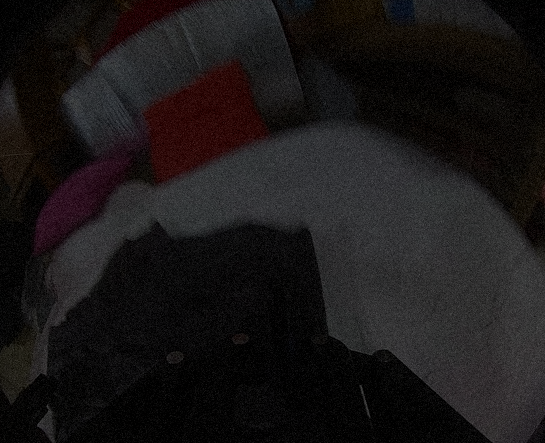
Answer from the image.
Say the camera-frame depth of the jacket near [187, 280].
209 millimetres

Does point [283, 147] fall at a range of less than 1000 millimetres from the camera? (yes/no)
Yes

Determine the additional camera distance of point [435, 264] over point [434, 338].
47 millimetres

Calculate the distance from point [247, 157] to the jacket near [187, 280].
355 millimetres

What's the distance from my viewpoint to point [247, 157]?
489 millimetres

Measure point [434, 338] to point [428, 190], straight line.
206 millimetres

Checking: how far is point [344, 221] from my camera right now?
244 millimetres

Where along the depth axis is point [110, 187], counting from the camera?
508 millimetres

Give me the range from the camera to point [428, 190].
237 millimetres

